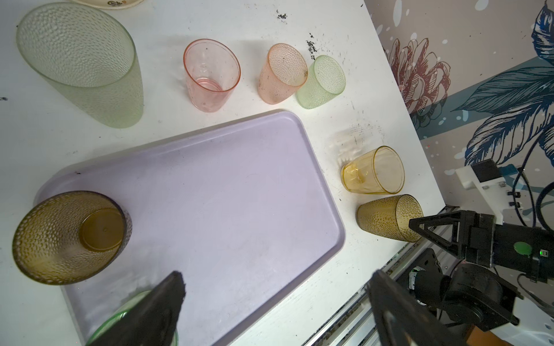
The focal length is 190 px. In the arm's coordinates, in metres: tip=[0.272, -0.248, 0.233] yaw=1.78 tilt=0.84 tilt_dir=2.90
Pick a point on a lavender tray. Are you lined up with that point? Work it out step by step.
Lavender tray: at (227, 191)
Spot straight below the gripper: (210, 243)
Gap right in the picture ≈ 0.020 m
Gap up in the picture ≈ 0.072 m
Picture right, in the arm's axes = (cos(yaw), sin(yaw)) = (cos(1.78), sin(1.78)) = (-0.208, 0.978)
Picture up, in the arm's axes = (-sin(yaw), cos(yaw)) = (-0.978, -0.208)
Move = gap right × picture right + gap up × picture up = 0.020 × (-0.208, 0.978) + 0.072 × (-0.978, -0.208) = (-0.075, 0.005) m
New position = tip + move = (0.272, -0.248) + (-0.075, 0.005) = (0.197, -0.243) m
Distance to move = √((-0.075)² + 0.005²) = 0.075 m
Lined up (within 0.02 m)? 0.075 ≥ 0.02, so no
